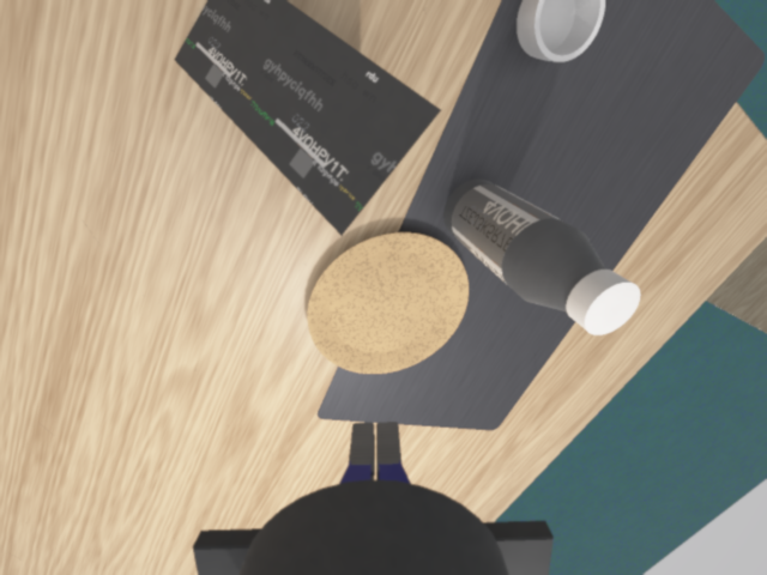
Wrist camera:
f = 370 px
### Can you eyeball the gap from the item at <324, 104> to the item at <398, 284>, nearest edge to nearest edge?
6.5 centimeters

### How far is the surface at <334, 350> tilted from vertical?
63 degrees

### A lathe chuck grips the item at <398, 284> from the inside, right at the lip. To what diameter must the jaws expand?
13.5 centimeters

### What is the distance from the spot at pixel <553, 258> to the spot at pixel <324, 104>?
13.3 centimeters

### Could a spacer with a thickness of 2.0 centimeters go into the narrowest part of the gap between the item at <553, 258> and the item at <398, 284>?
no

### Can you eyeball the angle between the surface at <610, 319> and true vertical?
90 degrees

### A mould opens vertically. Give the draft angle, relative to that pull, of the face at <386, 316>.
90 degrees

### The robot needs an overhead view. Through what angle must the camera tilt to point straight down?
35 degrees

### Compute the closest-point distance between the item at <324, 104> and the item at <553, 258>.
9.9 centimeters

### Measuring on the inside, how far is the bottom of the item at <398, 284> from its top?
0.8 centimeters

